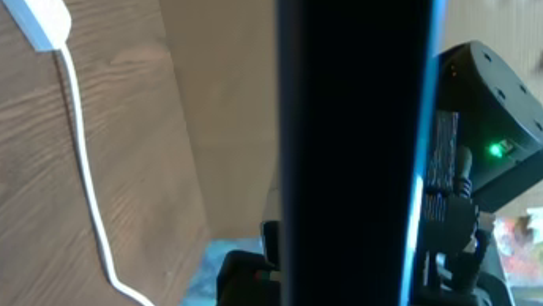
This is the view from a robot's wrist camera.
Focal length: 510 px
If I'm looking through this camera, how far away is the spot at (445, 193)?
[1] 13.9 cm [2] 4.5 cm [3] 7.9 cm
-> [1] 13.9 cm
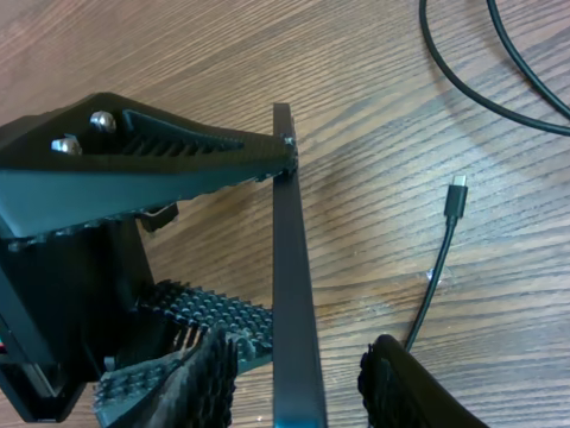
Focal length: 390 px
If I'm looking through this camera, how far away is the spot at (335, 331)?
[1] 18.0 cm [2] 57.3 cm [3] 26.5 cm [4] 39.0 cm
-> [3] 26.5 cm
